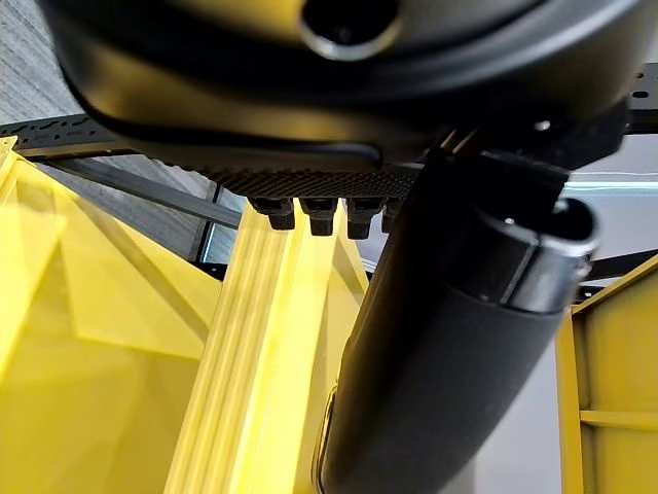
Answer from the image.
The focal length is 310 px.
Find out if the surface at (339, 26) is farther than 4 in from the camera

no

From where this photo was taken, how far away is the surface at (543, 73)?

5 cm

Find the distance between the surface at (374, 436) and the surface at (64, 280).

52 cm

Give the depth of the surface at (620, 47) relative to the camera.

4 cm

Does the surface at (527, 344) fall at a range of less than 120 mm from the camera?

yes

